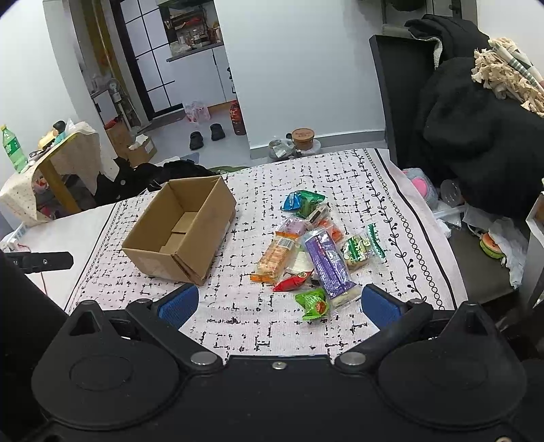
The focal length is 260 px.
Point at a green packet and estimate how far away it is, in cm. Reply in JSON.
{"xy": [314, 302], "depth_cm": 34.5}
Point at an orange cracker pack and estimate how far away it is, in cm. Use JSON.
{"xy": [275, 254], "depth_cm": 43.3}
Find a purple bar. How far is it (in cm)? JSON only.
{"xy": [328, 262], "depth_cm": 36.9}
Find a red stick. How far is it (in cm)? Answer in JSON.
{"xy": [292, 280], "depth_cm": 37.9}
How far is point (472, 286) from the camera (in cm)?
34.3
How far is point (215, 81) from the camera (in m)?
2.31
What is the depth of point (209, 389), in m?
0.05
